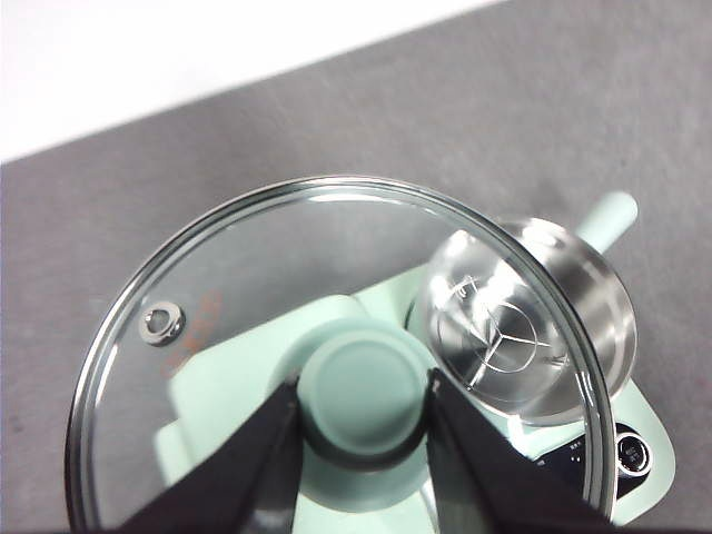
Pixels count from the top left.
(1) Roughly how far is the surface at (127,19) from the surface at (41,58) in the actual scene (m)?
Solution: I get 0.085 m.
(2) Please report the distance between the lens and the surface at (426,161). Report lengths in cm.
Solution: Estimated at 58.4 cm.
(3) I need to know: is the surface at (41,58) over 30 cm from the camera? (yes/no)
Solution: Yes
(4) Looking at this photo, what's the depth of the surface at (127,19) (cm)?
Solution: That's 46.9 cm.
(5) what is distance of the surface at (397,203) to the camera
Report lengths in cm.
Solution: Depth: 18.0 cm.
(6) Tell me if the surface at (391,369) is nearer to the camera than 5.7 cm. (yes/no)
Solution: No
